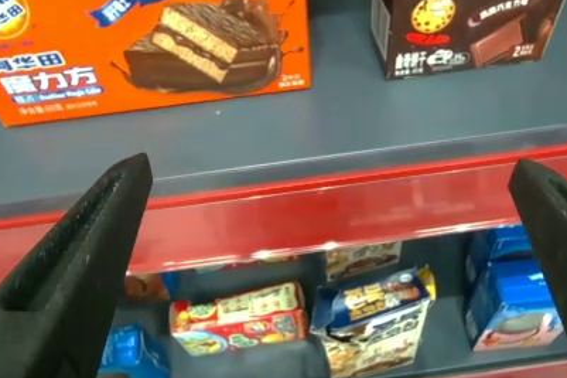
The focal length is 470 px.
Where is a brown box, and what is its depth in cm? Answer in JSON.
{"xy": [472, 2], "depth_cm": 22.9}
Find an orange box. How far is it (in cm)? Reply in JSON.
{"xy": [110, 23], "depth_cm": 21.3}
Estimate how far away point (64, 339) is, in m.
0.078
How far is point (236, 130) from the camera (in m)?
0.242
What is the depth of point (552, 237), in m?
0.104
